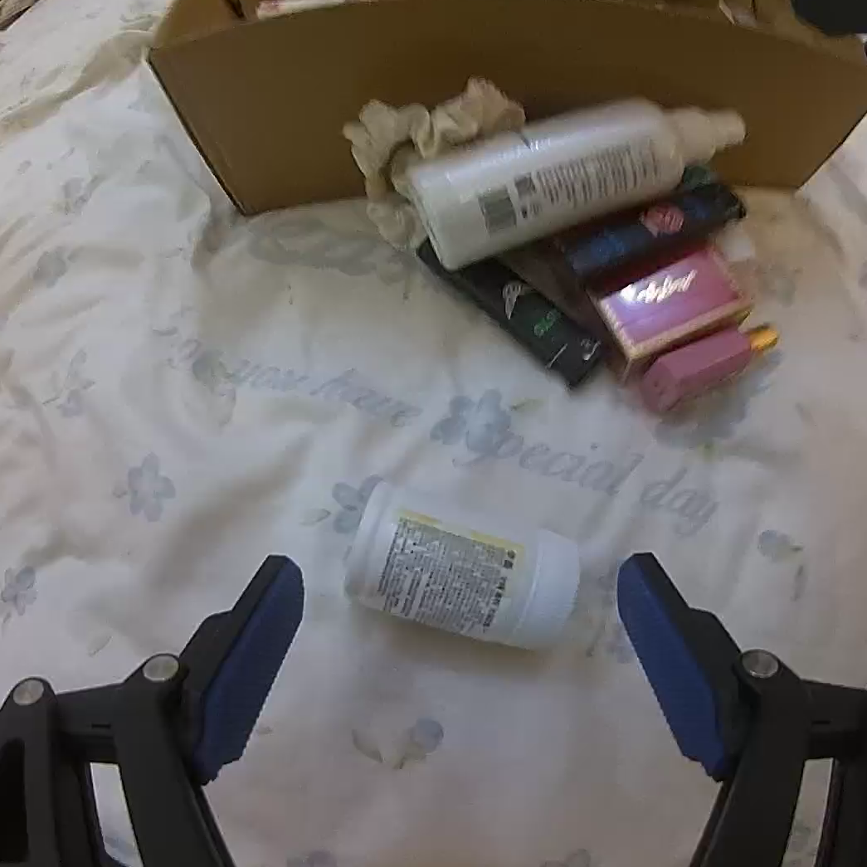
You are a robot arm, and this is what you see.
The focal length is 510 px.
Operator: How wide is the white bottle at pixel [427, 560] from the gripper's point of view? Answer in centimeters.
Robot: 3.1 centimeters.
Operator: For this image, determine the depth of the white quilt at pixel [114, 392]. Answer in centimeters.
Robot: 16.7 centimeters.
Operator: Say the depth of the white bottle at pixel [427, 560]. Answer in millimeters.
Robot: 119 millimeters.
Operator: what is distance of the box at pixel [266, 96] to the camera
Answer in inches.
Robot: 5.4 inches.
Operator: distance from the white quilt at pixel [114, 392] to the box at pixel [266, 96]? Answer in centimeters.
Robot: 12.4 centimeters.
